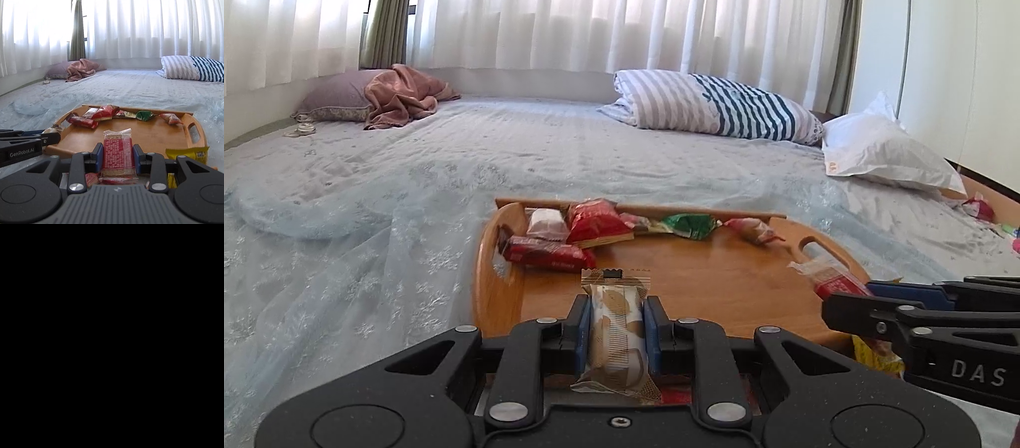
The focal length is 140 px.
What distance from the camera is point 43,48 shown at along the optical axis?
46.59 inches

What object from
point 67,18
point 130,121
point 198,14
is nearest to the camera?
point 130,121

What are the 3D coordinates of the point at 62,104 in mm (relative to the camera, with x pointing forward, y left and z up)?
(528, 191, 31)

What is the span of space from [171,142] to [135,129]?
101 millimetres

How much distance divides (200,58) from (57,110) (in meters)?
1.398

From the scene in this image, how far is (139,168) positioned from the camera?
0.093 meters

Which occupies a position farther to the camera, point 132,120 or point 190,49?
point 190,49

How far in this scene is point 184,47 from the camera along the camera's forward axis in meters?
1.362

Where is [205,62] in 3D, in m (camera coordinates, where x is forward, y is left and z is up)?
(1.094, -0.905, 0.487)

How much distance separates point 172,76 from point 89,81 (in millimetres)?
670

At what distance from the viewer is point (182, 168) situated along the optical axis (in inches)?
2.64

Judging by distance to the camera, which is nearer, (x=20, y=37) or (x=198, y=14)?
(x=20, y=37)

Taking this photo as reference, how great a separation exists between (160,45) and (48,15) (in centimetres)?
129.6

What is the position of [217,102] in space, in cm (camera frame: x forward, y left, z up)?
(41.5, -39.0, 3.6)

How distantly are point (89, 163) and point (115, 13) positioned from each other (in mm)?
1855

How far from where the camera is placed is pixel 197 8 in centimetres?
110.1

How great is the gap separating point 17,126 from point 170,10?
1787mm

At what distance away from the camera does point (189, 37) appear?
1272mm

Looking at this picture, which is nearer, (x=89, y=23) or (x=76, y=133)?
(x=76, y=133)

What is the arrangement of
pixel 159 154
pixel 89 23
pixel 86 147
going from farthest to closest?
pixel 89 23 > pixel 86 147 > pixel 159 154

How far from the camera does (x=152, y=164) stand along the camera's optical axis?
79mm

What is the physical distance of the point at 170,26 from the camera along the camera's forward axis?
1.322 meters

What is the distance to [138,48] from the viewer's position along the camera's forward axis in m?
1.561
